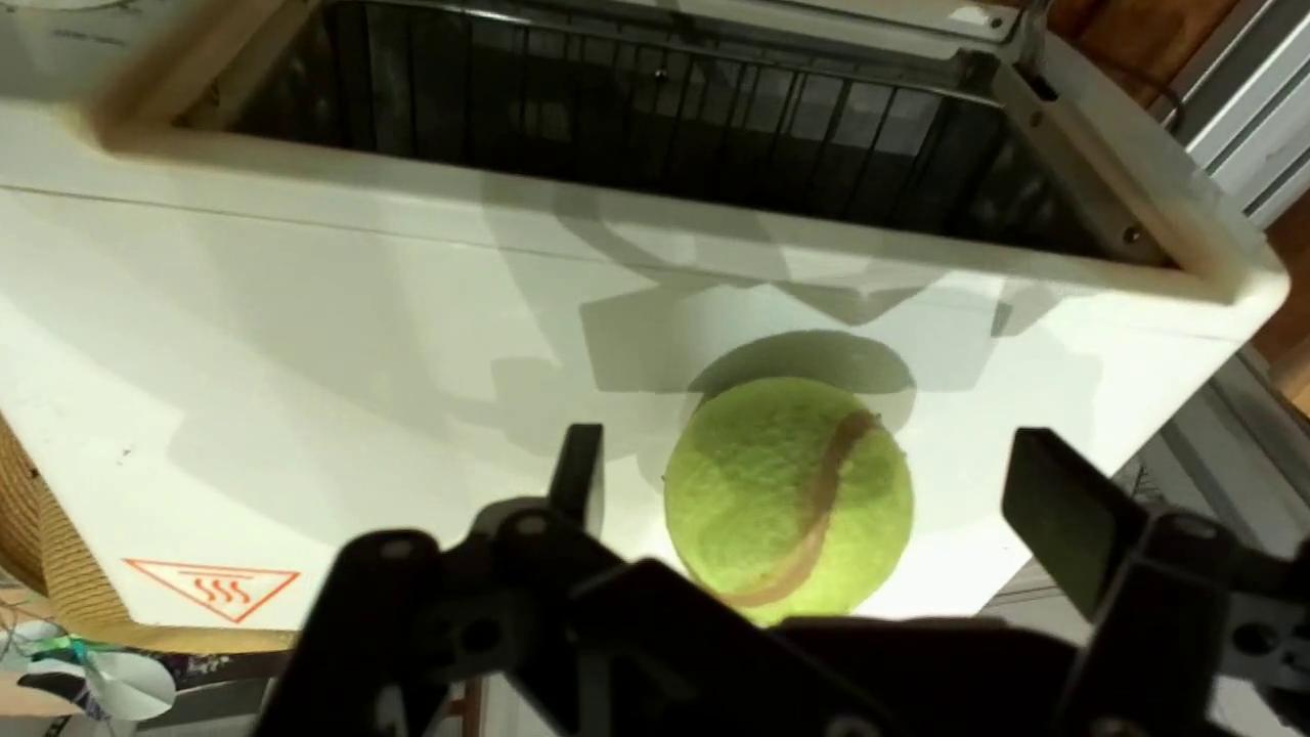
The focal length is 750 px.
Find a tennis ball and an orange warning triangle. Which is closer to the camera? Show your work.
Tennis ball: pixel (789, 497), depth ≈ 16.9 cm
Orange warning triangle: pixel (229, 590), depth ≈ 26.5 cm
Depths: 16.9 < 26.5
Closer to the camera: tennis ball
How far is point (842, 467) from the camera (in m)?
0.17
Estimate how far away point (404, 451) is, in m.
0.22
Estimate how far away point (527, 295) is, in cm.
18.4
